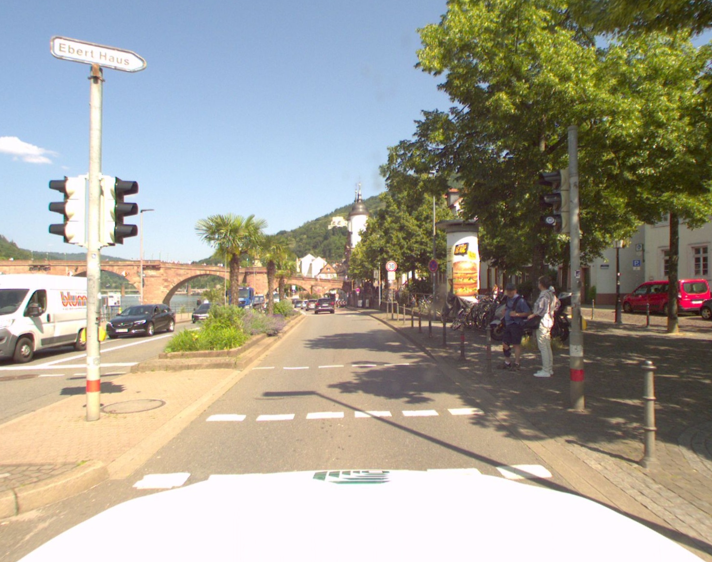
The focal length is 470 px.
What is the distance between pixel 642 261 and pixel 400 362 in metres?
32.6

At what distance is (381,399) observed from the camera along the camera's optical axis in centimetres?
669

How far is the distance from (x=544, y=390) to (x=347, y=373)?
3478 mm

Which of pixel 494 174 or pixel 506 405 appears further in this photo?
pixel 494 174

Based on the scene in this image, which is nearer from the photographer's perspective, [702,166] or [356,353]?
[702,166]

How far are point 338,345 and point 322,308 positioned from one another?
1147 inches

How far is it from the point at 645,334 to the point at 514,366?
26.4ft

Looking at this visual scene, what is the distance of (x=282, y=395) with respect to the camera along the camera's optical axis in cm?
720

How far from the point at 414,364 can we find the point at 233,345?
4434 mm

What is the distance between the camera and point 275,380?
8.43 m

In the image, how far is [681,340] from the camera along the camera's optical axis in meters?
12.8

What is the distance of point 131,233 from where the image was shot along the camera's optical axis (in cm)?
598

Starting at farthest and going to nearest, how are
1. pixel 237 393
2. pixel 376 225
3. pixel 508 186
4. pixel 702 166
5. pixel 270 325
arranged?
pixel 376 225 > pixel 270 325 > pixel 508 186 > pixel 702 166 > pixel 237 393

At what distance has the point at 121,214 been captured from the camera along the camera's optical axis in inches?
239

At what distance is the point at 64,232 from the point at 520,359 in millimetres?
8449

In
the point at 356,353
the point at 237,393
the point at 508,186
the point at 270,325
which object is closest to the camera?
the point at 237,393

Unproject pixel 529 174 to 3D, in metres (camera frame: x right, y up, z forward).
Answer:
(3.73, 2.25, 10.30)

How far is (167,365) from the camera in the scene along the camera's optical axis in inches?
390

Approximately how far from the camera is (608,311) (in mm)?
26949

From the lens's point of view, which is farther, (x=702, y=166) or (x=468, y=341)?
(x=468, y=341)

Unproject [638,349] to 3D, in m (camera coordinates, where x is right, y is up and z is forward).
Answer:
(6.35, -1.53, 10.73)

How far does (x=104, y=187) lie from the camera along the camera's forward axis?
6.11m

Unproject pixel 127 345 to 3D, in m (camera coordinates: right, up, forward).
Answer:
(-7.74, -2.17, 15.62)
